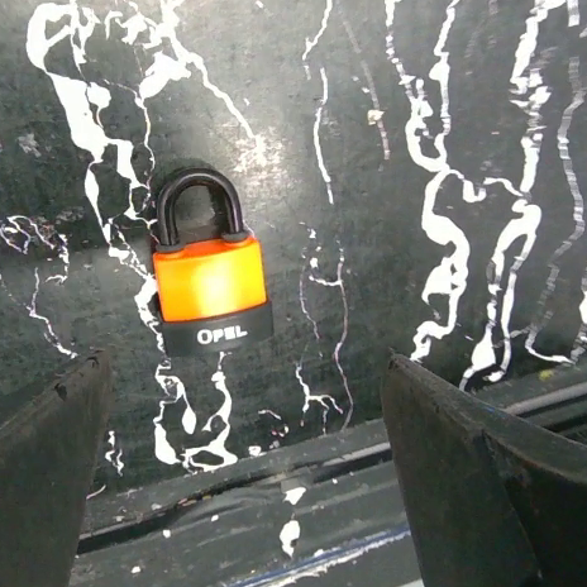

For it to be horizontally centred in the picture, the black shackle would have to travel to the right.
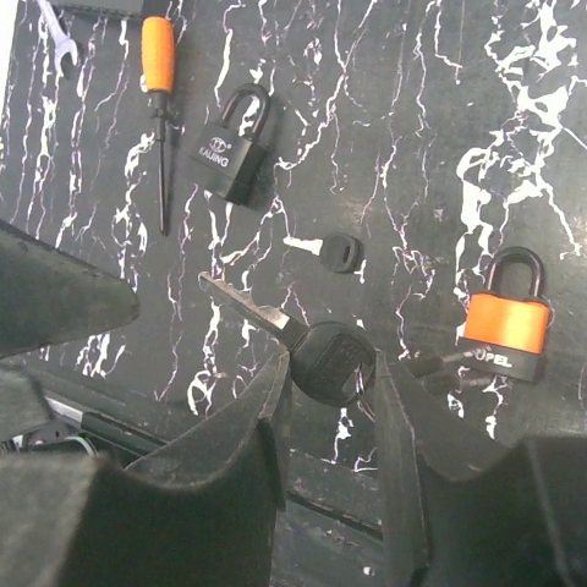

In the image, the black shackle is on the right.
